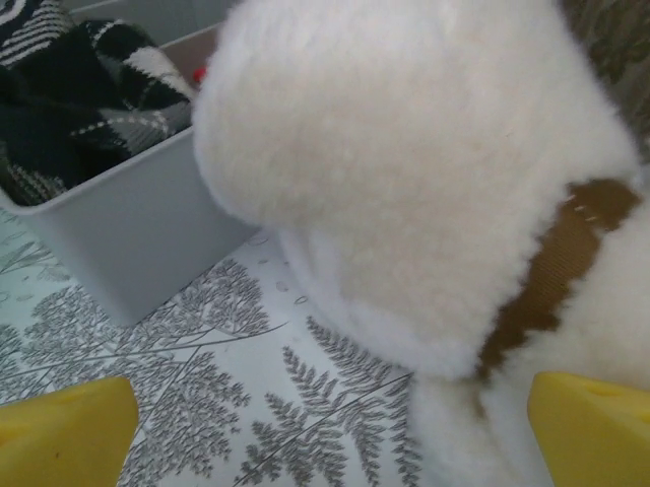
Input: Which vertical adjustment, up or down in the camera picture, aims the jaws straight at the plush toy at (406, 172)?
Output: Up
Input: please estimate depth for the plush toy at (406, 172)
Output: 0.096 meters
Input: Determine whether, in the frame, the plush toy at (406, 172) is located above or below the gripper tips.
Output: Above
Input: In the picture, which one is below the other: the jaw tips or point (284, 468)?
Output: Point (284, 468)
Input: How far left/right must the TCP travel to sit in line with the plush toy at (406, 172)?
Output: 0.018 meters to the right
